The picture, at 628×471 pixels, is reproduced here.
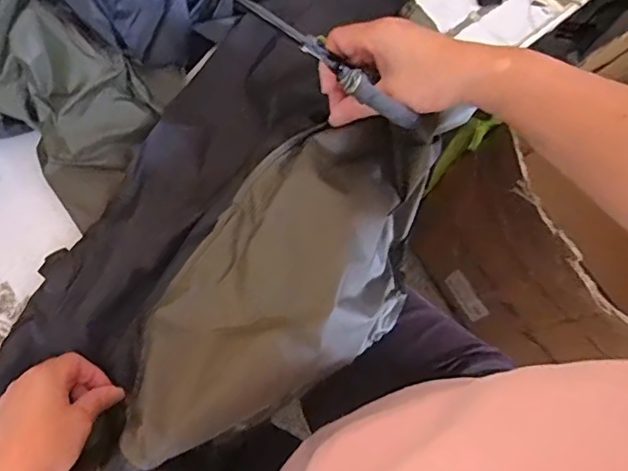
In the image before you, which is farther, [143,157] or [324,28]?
[324,28]

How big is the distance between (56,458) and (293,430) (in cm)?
28.5

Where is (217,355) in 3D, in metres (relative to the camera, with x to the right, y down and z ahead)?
(-0.073, 0.090, 0.387)

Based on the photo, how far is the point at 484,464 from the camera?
0.264 m

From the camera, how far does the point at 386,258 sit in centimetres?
51.4

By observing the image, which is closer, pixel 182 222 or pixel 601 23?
pixel 182 222

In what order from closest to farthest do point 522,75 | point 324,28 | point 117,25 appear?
point 522,75, point 117,25, point 324,28

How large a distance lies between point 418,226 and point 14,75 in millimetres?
797

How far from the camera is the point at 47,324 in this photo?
41.8 cm

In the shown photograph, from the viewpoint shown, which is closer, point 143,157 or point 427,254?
point 143,157

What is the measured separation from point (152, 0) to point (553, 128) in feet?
1.113

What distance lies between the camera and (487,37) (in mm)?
591

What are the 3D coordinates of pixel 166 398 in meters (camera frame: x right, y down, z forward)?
(-0.106, 0.117, 0.364)

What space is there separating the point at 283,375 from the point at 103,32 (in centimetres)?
31.3

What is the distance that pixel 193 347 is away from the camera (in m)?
0.393

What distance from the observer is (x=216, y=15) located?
525mm

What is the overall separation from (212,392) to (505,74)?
12.13 inches

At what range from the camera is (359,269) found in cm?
43.2

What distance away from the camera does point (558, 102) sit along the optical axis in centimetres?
39.8

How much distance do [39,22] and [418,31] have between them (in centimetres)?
30.3

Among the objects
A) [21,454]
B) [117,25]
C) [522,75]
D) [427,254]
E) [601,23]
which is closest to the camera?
[21,454]

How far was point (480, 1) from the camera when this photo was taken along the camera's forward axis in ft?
1.935

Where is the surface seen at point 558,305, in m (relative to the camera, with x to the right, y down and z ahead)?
(0.358, 0.106, 0.865)
